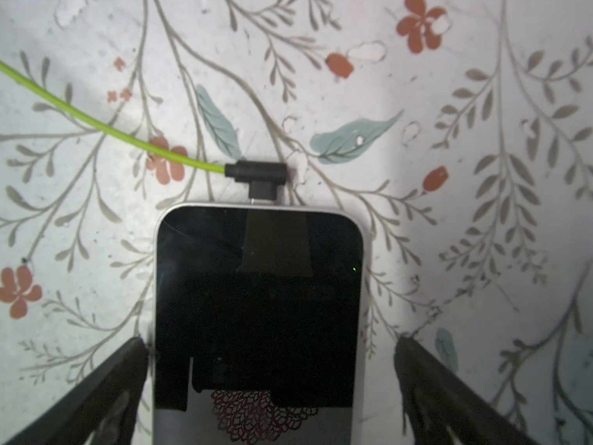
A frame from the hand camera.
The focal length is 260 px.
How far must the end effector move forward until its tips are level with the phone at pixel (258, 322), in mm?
5 millimeters

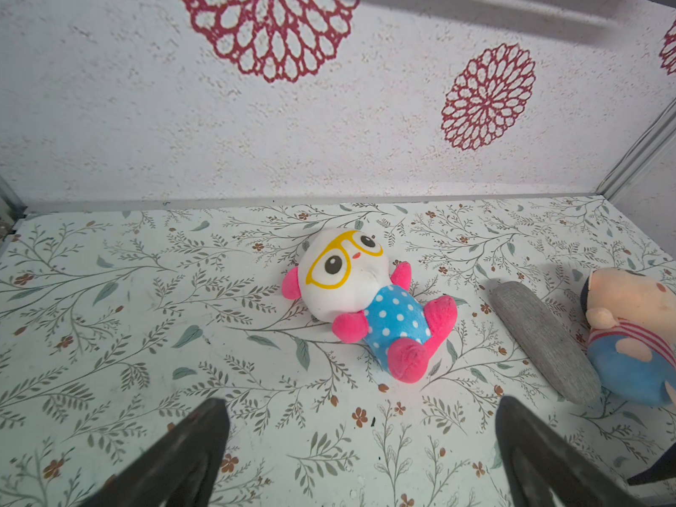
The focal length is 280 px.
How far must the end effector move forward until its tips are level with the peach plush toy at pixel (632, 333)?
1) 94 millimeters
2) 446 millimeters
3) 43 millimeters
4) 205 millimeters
4

